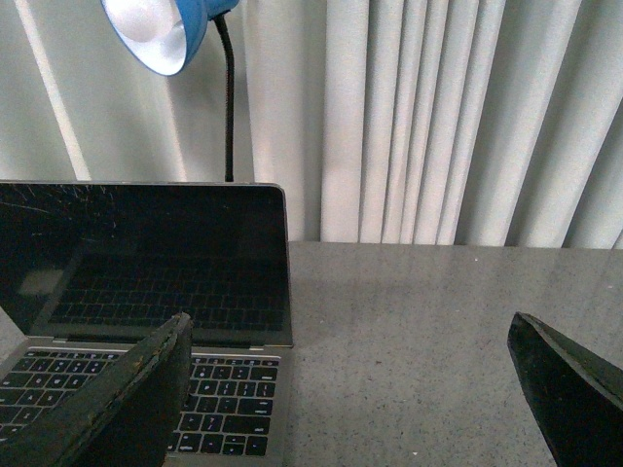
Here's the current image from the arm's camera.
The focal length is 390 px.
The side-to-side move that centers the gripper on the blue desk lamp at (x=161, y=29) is 6 inches to the left.
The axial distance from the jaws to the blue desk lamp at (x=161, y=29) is 13 inches.
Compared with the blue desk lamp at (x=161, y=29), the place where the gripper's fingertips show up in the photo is lower.
